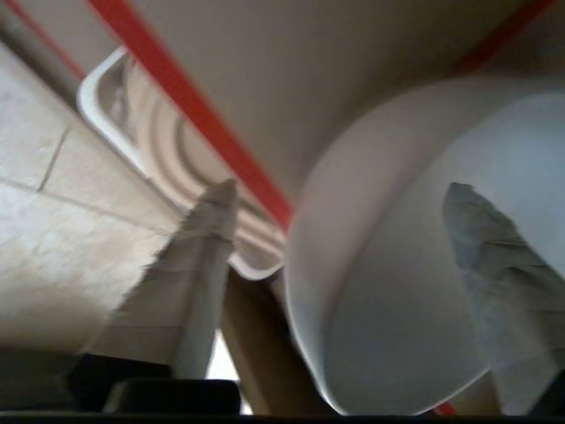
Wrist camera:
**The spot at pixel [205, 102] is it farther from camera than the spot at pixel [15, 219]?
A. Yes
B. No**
B

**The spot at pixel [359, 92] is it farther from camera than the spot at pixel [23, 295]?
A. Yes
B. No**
B

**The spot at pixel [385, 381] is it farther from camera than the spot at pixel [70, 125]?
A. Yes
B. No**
B

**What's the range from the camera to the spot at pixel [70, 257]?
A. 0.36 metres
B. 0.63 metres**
B

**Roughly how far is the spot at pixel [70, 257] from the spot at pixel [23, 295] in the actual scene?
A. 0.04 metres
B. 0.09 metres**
B

